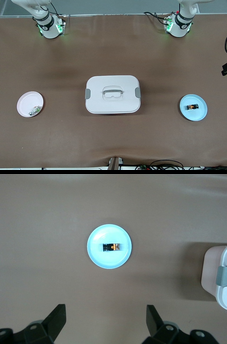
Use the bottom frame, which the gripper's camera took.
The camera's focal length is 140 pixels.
1. In the wrist view, how should the gripper be shifted to sit in line with the blue plate at column 124, row 257?
right 51 millimetres and up 38 millimetres
2. Determine if the end effector, advanced 600 millimetres along its pointing direction, would still be short of the blue plate at column 124, row 257. Answer yes or no.
no
